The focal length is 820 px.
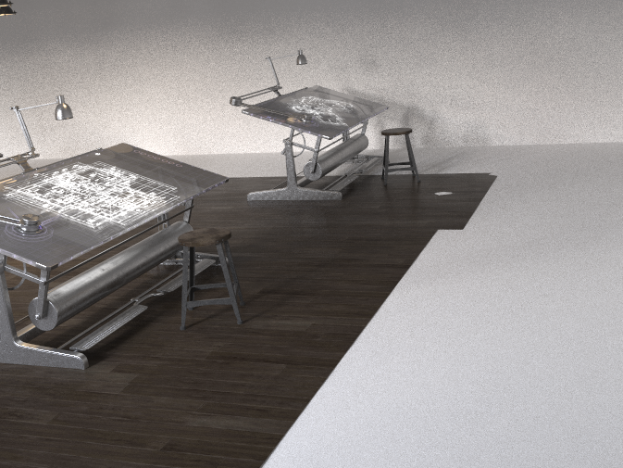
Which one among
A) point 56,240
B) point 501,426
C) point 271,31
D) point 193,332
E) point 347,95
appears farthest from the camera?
point 271,31

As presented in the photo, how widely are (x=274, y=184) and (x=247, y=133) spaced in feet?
7.54

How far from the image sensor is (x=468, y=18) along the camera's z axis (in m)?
9.40

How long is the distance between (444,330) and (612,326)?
0.88 meters

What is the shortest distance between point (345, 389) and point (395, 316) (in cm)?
93

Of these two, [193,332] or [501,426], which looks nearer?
[501,426]

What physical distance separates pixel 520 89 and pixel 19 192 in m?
6.28

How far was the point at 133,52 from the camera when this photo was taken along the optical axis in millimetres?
11066

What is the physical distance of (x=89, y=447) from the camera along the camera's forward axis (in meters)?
3.67

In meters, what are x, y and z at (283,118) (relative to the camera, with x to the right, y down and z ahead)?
(-0.26, -1.10, 7.73)

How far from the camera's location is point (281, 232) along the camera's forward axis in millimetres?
6812

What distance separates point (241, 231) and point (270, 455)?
12.0ft

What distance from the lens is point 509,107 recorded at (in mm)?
9520

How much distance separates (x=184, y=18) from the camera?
10.7 meters

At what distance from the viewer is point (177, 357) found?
4516 mm

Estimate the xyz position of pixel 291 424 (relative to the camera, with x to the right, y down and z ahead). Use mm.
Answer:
(-88, 832, 3672)

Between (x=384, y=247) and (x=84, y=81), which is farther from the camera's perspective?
(x=84, y=81)

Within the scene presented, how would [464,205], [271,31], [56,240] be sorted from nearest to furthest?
[56,240]
[464,205]
[271,31]

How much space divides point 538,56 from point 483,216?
339 cm

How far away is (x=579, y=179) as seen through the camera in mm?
7627

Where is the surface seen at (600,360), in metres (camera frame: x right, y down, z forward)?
(1.39, 0.60, 3.97)

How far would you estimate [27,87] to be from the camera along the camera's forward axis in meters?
11.8

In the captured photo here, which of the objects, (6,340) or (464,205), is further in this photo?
(464,205)
